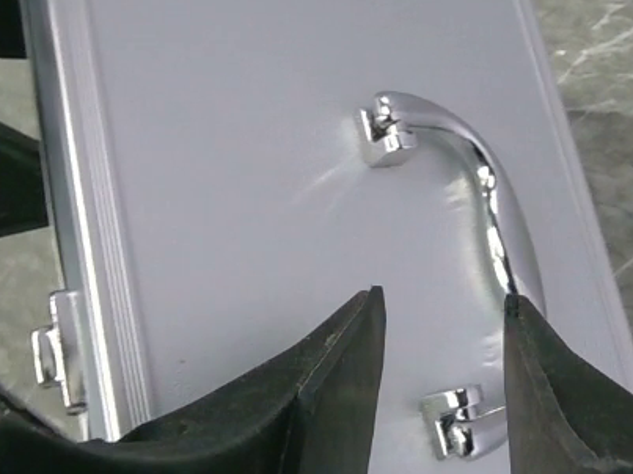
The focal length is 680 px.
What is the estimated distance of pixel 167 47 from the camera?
6.99 inches

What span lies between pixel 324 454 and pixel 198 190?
94mm

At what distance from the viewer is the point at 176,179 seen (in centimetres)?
16.9

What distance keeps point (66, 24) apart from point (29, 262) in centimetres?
39.7

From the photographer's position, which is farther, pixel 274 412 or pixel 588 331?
pixel 588 331

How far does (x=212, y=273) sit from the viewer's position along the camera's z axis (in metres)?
0.165

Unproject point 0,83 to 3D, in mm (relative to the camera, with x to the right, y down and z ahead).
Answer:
(-228, -114, 563)

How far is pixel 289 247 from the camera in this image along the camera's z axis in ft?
0.571

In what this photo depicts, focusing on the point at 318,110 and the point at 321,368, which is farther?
the point at 318,110

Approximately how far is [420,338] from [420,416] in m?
0.020

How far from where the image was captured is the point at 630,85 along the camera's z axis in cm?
35.2

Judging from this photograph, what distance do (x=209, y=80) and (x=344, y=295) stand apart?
64mm

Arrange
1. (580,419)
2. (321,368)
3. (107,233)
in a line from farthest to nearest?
(107,233) → (321,368) → (580,419)

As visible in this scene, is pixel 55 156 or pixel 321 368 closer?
pixel 321 368

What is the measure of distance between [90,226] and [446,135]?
0.094m

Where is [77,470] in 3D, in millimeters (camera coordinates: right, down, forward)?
(-13, 13, 43)

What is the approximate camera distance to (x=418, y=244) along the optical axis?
186 millimetres

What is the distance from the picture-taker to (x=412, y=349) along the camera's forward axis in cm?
17.7

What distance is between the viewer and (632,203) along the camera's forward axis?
347mm

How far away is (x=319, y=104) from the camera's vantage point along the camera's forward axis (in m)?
0.189

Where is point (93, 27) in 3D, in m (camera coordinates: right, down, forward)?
(-0.050, -0.049, 0.172)

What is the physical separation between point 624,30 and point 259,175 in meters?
0.278

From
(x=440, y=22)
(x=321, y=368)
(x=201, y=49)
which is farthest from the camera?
(x=440, y=22)
